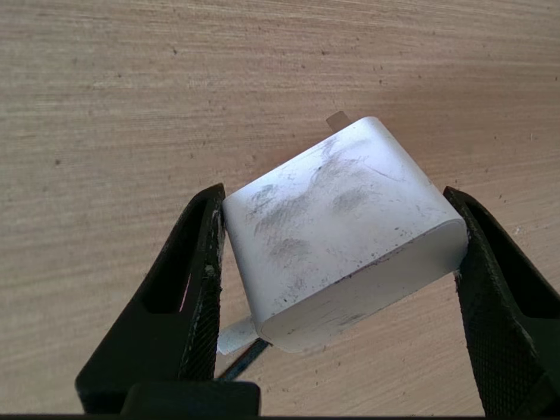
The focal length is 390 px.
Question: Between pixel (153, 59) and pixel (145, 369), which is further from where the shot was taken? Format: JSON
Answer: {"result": "pixel (153, 59)"}

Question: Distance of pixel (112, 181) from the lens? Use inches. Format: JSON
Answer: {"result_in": 5.4}

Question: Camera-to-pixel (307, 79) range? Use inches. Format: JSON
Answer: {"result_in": 6.3}

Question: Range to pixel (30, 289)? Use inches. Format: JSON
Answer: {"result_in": 5.3}

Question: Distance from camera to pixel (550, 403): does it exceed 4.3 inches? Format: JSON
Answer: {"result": false}

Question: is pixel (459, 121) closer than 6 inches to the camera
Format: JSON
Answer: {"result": false}

